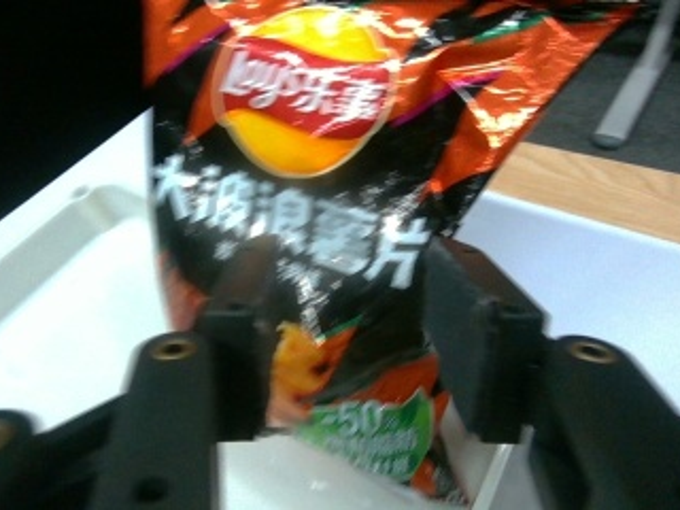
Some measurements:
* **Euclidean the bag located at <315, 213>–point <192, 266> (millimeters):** 56
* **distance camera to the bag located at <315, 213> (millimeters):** 155
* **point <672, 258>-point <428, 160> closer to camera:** point <428, 160>
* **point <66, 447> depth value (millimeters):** 60
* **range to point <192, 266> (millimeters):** 176
